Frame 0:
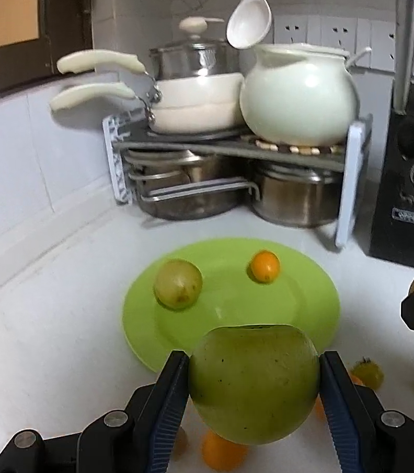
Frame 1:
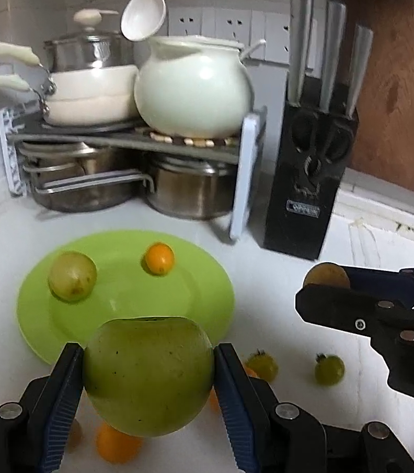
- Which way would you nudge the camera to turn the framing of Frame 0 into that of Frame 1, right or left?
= right
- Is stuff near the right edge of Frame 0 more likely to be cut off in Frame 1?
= no
